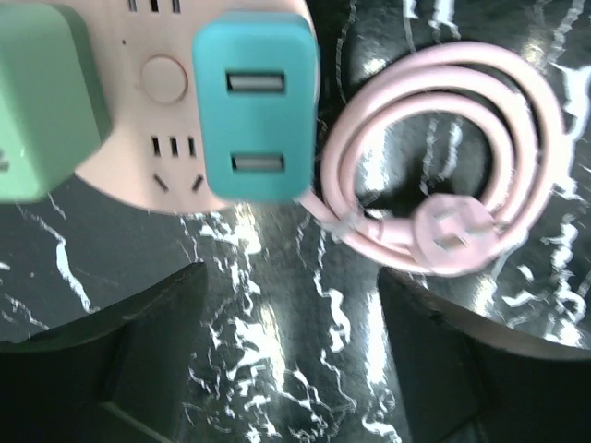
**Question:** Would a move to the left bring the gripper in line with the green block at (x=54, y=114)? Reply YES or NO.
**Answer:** YES

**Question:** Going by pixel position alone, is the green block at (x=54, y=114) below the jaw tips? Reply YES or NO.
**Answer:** NO

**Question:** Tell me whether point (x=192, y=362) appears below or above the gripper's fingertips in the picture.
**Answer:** below

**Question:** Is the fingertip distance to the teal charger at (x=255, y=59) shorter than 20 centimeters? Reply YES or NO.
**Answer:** YES

